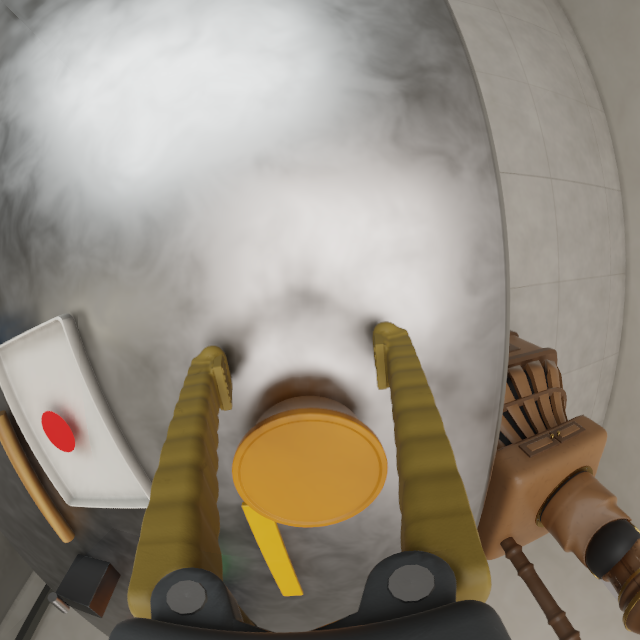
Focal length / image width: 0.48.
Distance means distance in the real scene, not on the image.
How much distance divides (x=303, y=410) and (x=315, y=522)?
118mm

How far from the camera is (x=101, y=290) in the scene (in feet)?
0.735

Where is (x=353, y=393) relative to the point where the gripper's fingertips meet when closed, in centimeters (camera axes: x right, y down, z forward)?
(4.3, 3.3, 2.7)

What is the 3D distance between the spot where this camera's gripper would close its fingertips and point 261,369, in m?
0.039

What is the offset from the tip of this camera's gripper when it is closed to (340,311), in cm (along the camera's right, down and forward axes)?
(3.1, -3.7, 1.1)

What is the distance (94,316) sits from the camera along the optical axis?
22.8 centimetres

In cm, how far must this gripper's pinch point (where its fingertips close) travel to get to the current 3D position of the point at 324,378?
3.4

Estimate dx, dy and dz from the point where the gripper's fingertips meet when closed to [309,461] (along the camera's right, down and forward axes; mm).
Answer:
(7, 77, -15)

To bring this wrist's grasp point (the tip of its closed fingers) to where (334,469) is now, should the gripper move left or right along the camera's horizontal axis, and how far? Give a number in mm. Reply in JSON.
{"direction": "right", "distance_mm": 26}

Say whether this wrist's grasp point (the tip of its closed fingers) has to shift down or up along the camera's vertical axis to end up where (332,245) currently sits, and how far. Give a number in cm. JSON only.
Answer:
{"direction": "up", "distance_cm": 8.8}

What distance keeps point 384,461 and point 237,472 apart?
115mm

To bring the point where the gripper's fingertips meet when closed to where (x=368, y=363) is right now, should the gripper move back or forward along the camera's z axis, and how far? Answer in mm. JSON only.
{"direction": "forward", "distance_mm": 22}

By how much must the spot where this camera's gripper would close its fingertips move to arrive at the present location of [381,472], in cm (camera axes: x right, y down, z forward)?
(6.4, 9.1, -0.9)

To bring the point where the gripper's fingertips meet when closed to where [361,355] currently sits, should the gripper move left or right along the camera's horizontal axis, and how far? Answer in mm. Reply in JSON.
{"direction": "right", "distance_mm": 49}

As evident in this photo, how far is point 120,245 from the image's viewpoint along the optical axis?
0.714 ft

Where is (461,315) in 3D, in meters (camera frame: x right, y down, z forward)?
(0.124, -0.004, 0.250)

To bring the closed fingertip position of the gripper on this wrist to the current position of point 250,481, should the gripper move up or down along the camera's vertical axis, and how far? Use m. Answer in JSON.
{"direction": "down", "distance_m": 0.098}

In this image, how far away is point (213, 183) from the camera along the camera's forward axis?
8.42 inches

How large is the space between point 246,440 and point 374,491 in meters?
0.115

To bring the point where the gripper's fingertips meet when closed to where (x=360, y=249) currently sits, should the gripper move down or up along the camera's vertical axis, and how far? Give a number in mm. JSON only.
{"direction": "up", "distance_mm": 85}
